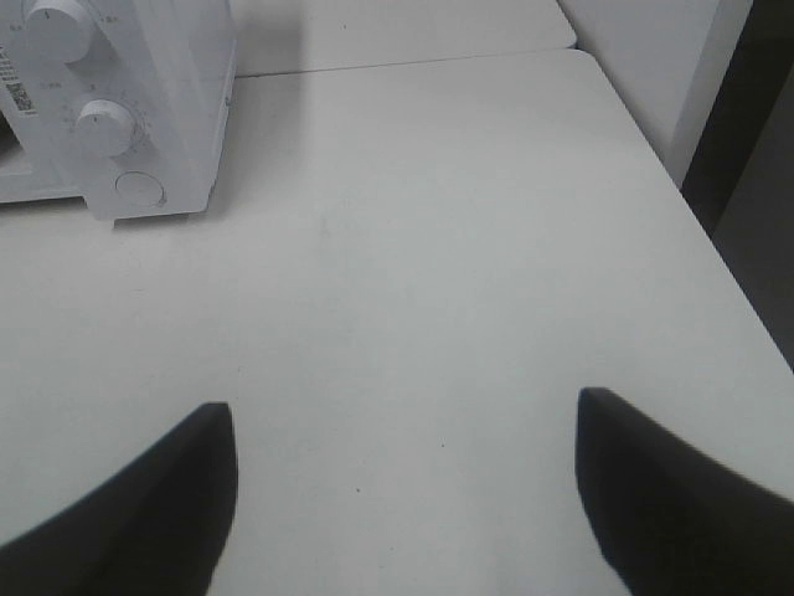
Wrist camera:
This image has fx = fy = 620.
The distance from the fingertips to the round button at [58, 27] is 396 mm.
